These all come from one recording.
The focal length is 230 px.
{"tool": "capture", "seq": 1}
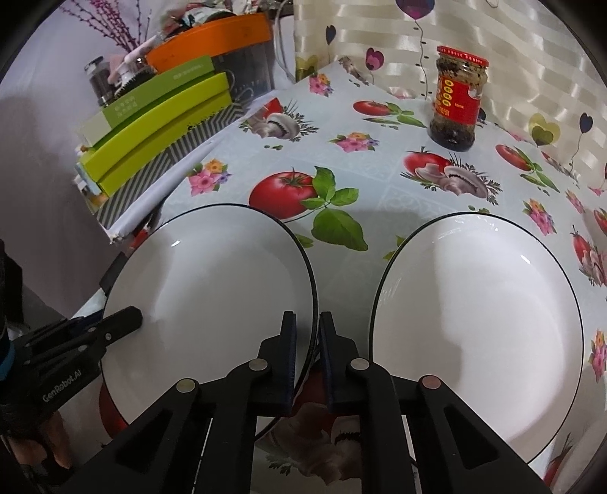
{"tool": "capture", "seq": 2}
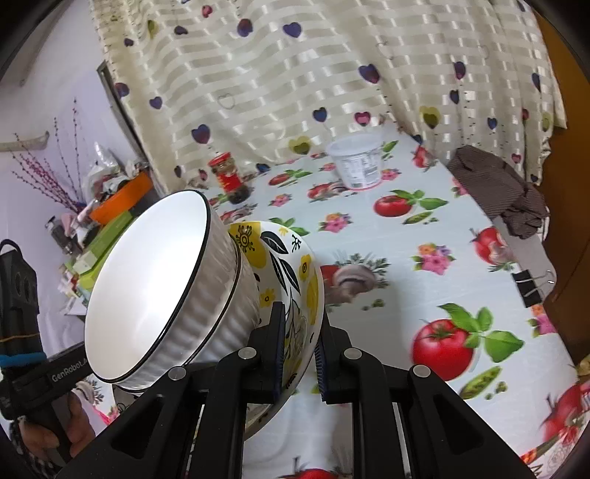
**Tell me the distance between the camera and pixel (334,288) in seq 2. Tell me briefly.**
Depth: 28.4 cm.

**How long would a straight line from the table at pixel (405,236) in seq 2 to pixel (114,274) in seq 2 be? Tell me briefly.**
About 34.2 cm apart.

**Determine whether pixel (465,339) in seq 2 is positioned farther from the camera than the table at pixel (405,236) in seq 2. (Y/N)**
N.

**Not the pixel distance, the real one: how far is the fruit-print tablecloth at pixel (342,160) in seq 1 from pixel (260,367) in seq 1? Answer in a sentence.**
My estimate is 22.6 cm.

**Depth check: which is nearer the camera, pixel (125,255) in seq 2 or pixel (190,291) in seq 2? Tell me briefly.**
Going with pixel (190,291) in seq 2.

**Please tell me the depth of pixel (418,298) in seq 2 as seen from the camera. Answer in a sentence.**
It's roughly 22.6 cm from the lens.

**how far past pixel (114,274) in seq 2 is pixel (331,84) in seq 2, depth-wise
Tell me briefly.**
36.6 cm, approximately.

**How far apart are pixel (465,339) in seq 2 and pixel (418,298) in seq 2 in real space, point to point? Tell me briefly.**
Estimated: 7.6 cm.

